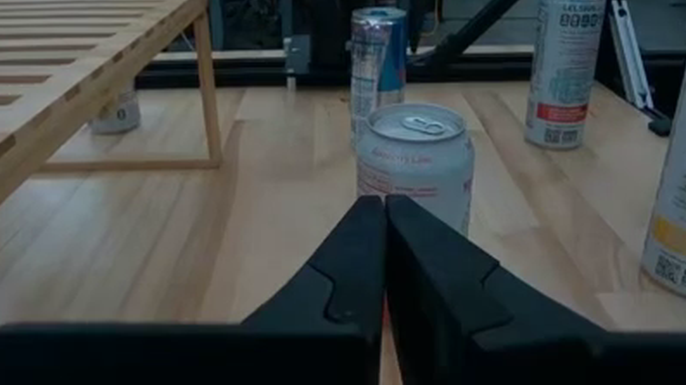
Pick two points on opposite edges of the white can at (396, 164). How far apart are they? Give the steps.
True size ≈ 6.1 cm
Edge pixels: (356, 161), (472, 171)
Apparent size = √((472 - 356)² + (171 - 161)²) = 116 px
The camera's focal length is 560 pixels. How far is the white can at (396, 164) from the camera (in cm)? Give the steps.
Distance = focal length × true size / apparent size = 560 × 6.1 / 116 = 29.4 cm
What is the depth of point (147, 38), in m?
0.32
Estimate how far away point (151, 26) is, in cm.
33.3
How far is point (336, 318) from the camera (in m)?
0.06
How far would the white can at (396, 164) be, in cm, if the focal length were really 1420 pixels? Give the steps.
Distance = focal length × true size / apparent size = 1420 × 6.1 / 116 = 74.7 cm
